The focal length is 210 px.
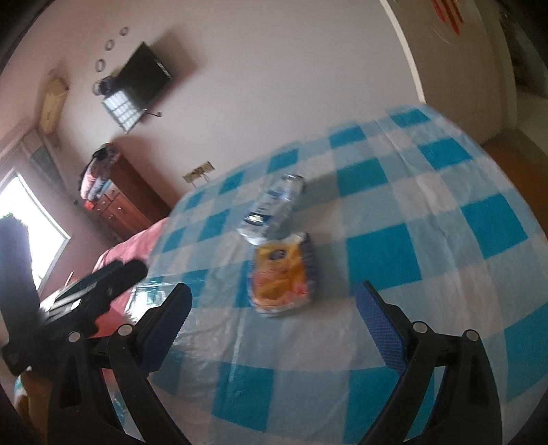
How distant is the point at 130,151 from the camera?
1605 millimetres

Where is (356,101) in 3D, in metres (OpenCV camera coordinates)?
(0.499, -0.777, 1.072)

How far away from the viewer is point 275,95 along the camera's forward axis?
1146 millimetres

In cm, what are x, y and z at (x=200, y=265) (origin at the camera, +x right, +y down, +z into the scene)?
(-10.5, 5.4, 27.6)

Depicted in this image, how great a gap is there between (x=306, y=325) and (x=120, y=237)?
2.96 m

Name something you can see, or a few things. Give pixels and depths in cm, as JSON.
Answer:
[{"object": "snack packet", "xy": [281, 277], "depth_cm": 17.7}]

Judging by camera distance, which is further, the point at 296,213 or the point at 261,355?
the point at 296,213

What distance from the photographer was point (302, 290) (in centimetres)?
15.8

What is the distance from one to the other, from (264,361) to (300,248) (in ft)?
0.34

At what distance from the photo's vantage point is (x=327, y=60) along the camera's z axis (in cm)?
91.3

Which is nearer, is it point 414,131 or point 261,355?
point 261,355

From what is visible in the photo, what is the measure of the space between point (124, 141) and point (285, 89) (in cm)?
155.7

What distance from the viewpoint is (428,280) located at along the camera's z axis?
0.390 ft

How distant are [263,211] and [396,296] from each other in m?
0.17

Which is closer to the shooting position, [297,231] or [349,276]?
[349,276]

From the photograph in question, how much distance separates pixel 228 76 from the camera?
107.2 centimetres

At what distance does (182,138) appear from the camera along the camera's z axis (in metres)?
1.47

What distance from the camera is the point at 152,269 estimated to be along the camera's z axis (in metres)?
0.35
